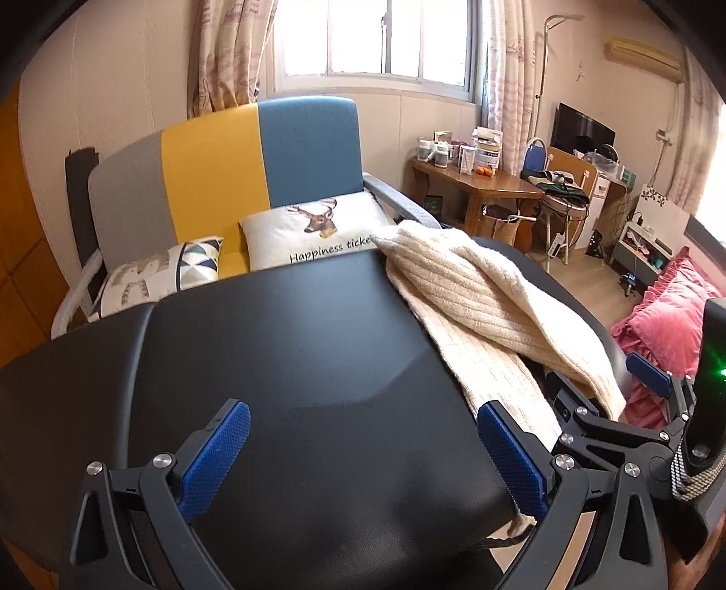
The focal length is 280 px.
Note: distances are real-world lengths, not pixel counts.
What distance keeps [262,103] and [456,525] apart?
48.72 inches

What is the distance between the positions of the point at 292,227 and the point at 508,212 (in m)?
1.046

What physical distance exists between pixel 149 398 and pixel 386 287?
0.458 metres

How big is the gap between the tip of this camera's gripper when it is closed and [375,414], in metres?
0.220

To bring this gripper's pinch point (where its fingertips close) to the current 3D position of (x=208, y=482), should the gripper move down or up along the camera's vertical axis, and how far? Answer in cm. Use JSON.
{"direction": "down", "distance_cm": 2.0}

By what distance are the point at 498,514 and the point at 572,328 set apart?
0.299 meters

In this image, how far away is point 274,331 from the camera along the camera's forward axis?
0.431m

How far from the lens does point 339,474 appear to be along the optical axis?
10.81 inches

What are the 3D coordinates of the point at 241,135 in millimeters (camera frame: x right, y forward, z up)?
(-428, 759, 641)

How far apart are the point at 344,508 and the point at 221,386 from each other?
0.771 ft

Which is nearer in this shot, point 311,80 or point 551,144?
point 311,80

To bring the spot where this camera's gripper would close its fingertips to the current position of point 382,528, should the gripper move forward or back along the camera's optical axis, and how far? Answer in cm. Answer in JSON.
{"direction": "forward", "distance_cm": 9.9}

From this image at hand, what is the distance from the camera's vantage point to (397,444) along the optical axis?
303 mm

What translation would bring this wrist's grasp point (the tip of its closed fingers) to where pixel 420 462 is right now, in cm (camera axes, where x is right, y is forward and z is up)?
(6.7, 15.5, -13.2)

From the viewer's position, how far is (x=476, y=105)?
3.862ft

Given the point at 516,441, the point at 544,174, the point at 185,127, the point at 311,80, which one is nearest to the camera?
the point at 516,441

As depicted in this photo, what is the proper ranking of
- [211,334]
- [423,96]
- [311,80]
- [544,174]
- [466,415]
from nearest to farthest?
[466,415] → [211,334] → [311,80] → [423,96] → [544,174]

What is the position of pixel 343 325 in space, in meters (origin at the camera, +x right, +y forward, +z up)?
(-0.031, 0.443, -0.012)

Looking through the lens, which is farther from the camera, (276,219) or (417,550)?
(276,219)

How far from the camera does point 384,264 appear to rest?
0.570 metres

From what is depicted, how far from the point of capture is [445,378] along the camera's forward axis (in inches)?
14.56

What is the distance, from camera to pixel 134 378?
344 millimetres

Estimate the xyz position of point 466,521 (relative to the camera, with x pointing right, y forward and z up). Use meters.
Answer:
(0.113, 0.228, -0.224)

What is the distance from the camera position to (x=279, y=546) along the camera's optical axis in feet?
0.682

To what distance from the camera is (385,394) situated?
0.354 m

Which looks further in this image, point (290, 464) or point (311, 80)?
point (311, 80)

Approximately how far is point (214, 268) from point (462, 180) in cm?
101.7
